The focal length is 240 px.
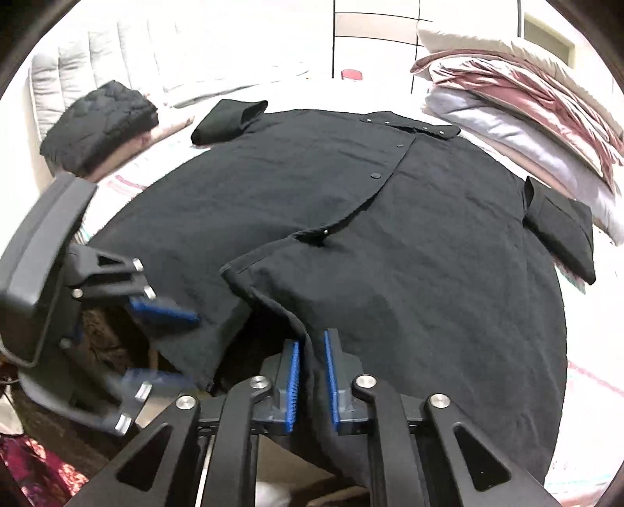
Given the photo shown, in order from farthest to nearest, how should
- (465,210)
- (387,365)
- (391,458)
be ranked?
(465,210)
(387,365)
(391,458)

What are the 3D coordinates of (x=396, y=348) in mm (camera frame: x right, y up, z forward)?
(62, -55, 168)

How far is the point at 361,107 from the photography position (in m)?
0.646

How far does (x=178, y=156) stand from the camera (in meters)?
0.409

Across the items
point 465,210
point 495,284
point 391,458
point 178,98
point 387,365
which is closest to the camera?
point 391,458

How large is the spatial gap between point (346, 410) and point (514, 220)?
0.395 metres

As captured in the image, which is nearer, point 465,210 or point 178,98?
point 465,210

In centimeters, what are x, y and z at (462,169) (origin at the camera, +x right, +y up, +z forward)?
(29.2, 20.8, 37.3)

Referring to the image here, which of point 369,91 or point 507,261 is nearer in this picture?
point 507,261

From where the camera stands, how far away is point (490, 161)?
41.0 cm

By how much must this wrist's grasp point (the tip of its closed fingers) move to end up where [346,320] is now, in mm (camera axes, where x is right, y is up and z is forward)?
(24, 2, 51)

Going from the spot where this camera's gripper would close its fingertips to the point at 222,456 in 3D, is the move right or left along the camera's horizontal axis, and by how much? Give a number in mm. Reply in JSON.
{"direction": "left", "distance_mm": 25}

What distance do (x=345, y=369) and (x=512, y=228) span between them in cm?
35.3

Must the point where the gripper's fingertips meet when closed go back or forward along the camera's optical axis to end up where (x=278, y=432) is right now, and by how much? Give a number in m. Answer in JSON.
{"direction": "back", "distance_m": 0.063}

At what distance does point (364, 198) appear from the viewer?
28.3cm

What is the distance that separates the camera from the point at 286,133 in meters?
0.429

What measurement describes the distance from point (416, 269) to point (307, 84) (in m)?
1.247

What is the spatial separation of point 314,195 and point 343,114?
16.25 inches

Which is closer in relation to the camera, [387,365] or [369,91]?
[387,365]

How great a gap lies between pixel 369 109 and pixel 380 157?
0.424 meters

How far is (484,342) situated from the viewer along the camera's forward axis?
0.167 m

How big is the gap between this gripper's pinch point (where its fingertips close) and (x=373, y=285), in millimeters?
94

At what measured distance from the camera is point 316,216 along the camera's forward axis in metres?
0.263

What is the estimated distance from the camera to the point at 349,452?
0.375ft

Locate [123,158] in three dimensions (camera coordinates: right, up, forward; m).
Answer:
(-0.476, 0.291, 0.409)

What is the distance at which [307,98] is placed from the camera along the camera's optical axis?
708 mm

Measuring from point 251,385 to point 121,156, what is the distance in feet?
2.126
